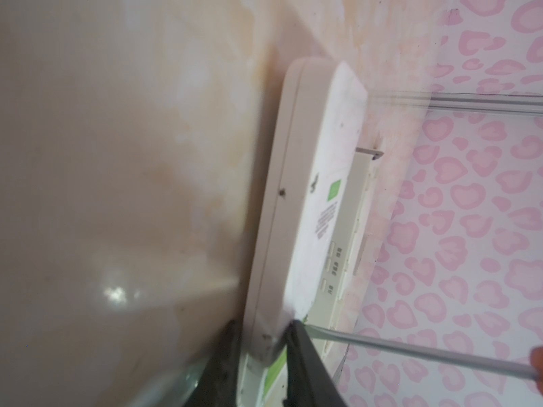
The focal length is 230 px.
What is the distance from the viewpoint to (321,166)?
7.3 centimetres

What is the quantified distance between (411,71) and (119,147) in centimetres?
33.3

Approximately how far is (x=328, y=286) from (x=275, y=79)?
125 millimetres

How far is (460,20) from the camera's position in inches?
17.89

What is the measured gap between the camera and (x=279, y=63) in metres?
0.07

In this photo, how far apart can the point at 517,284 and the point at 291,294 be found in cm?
77.7

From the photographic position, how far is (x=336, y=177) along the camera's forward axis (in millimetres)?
94

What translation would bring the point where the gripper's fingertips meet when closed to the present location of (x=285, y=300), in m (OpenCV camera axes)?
(0.010, -0.019, -0.013)

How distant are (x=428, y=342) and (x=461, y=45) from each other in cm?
68.2

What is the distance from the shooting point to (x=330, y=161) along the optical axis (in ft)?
0.26

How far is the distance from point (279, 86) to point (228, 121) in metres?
0.03

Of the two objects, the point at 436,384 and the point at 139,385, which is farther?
the point at 436,384

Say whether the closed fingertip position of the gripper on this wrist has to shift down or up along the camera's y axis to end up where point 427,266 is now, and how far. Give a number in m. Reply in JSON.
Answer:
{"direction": "down", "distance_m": 0.116}

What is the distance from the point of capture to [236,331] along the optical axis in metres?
0.09

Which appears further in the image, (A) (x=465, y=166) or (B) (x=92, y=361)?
(A) (x=465, y=166)

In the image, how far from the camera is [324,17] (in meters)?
0.09

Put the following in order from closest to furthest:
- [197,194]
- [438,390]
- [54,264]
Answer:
[54,264] → [197,194] → [438,390]

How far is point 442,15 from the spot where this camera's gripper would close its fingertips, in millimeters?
500

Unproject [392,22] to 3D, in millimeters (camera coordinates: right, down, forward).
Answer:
(85, -120, 165)

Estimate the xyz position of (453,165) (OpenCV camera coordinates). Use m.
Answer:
(0.510, -0.101, 0.662)

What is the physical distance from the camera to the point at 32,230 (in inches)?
1.37

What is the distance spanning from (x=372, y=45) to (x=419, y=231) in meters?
0.67

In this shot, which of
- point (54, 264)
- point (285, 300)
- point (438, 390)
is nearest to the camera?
point (54, 264)

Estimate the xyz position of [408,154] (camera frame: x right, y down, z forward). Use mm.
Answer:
(332, -112, 568)

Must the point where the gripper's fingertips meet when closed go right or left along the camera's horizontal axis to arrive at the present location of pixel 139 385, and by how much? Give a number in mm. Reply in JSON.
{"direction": "left", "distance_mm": 32}

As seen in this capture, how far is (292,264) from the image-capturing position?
0.08 meters

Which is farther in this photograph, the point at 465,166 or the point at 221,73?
the point at 465,166
